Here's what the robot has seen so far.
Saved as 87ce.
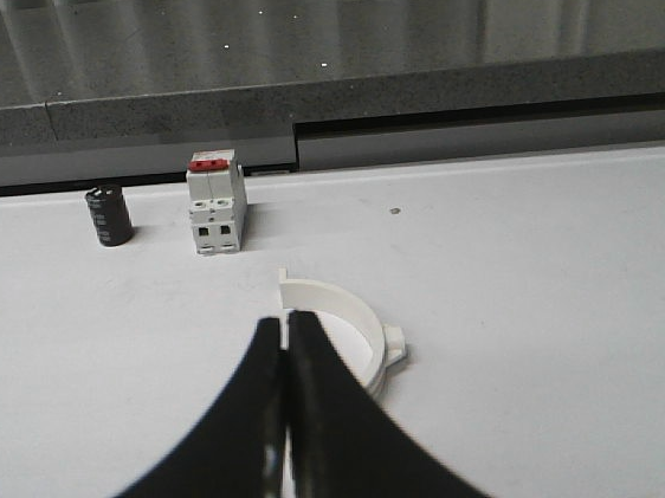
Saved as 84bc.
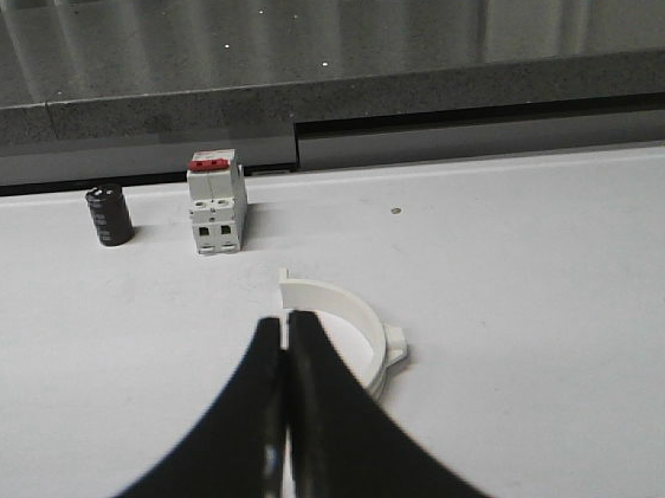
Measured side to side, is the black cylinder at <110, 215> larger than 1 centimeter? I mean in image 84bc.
yes
